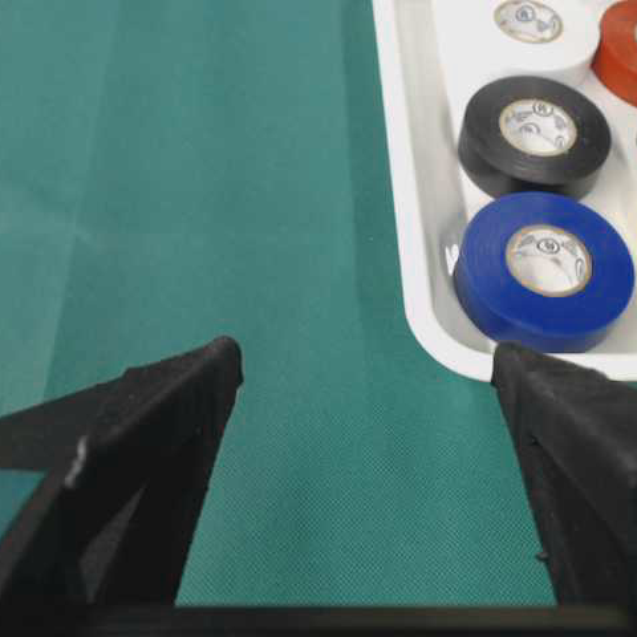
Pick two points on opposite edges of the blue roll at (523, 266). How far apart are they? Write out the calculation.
Physical span ≈ 7.4 cm
Opposite edges: (461, 251), (631, 293)
Span in pixels = √((631 − 461)² + (293 − 251)²) = 175 px
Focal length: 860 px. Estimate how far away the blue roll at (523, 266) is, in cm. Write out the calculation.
Distance from the camera = focal length × physical span ÷ span in pixels = 860 × 7.4 ÷ 175 = 36.4 cm
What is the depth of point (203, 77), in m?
0.429
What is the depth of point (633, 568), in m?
0.098
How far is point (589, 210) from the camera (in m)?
0.383
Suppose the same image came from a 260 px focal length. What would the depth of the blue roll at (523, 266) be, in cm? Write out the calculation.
Distance from the camera = focal length × physical span ÷ span in pixels = 260 × 7.4 ÷ 175 = 11.0 cm
